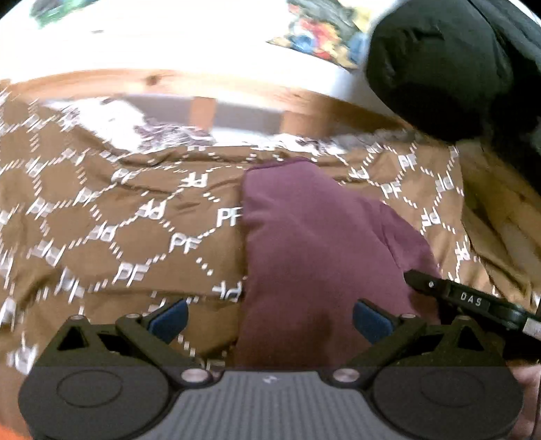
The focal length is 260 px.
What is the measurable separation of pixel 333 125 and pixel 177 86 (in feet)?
1.09

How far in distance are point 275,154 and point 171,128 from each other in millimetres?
208

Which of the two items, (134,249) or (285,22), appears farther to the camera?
(285,22)

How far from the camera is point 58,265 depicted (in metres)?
0.18

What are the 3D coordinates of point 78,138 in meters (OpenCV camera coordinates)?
(-0.282, -0.126, 0.289)

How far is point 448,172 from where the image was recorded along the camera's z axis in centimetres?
34.5

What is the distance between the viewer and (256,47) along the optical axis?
0.46 metres

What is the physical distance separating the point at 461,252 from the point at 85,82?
69.7cm

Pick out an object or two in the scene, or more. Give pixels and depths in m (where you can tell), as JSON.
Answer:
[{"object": "folded maroon garment", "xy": [313, 240]}, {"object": "floral pillow", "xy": [136, 125], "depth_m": 0.389}, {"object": "wooden bed rail", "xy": [233, 90], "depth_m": 0.444}]

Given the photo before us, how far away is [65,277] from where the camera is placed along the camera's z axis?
6.95 inches

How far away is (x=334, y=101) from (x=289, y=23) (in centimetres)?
20.9

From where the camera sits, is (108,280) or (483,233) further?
(483,233)

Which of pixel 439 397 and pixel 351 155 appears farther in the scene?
pixel 351 155

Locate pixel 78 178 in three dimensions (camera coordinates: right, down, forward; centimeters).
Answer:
(-25.2, -5.9, 26.7)

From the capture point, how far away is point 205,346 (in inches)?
7.33

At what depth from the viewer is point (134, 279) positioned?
0.21 meters

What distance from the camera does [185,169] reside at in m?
0.34

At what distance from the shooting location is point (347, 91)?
552mm
